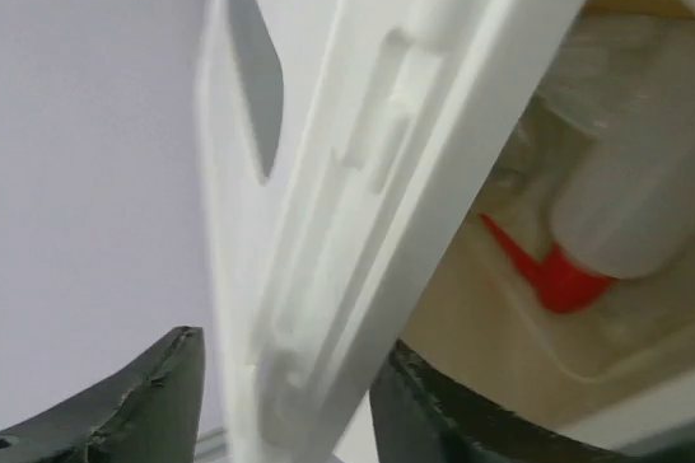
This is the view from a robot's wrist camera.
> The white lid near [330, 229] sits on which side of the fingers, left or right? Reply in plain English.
Right, judging by the image.
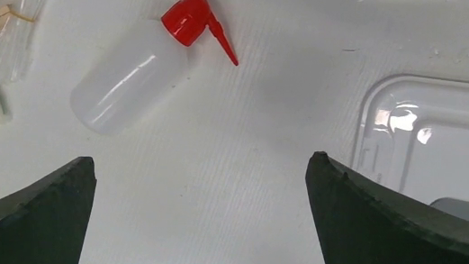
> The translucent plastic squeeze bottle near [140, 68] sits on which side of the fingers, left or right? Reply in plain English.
Left, judging by the image.
